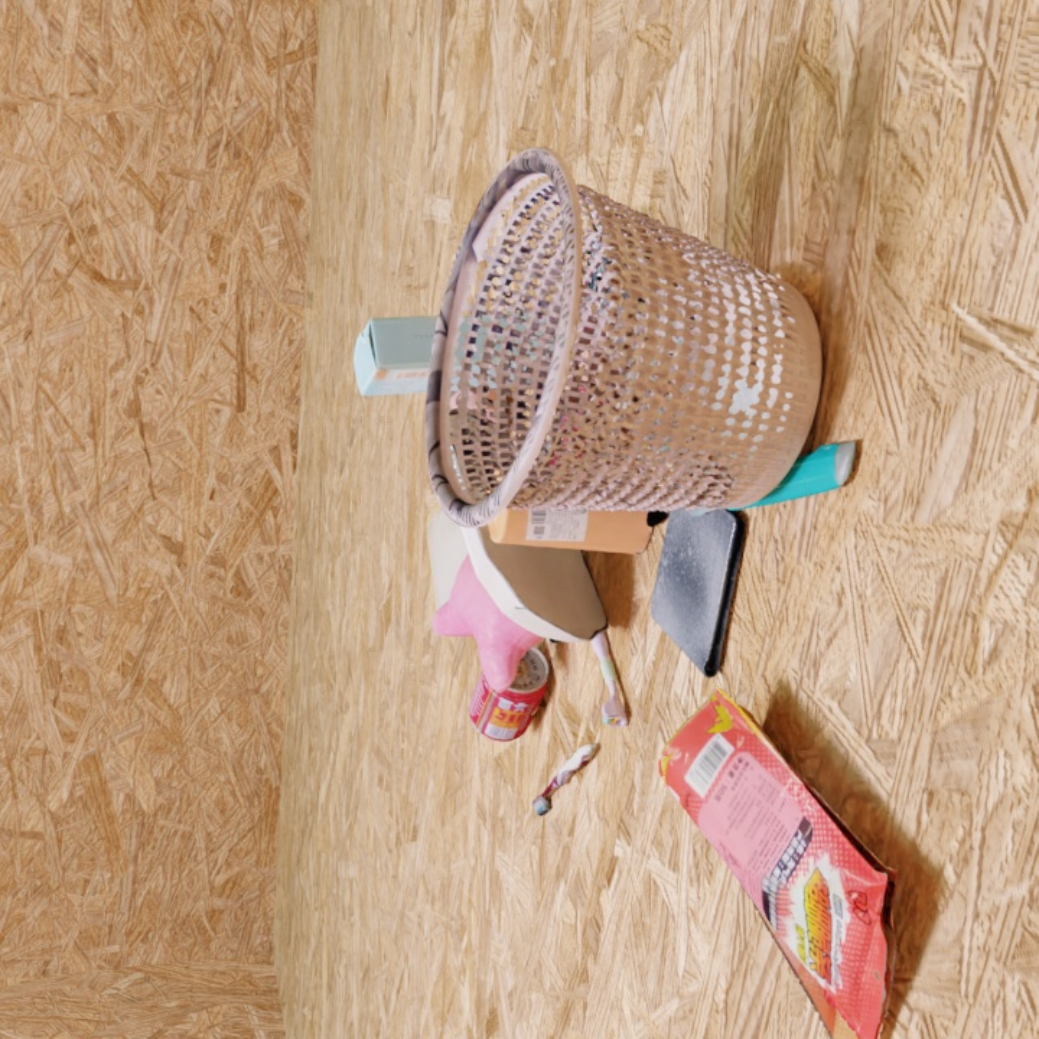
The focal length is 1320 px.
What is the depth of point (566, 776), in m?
1.235
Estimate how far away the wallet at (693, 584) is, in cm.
95.4
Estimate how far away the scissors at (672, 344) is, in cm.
98.6
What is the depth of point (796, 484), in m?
0.849
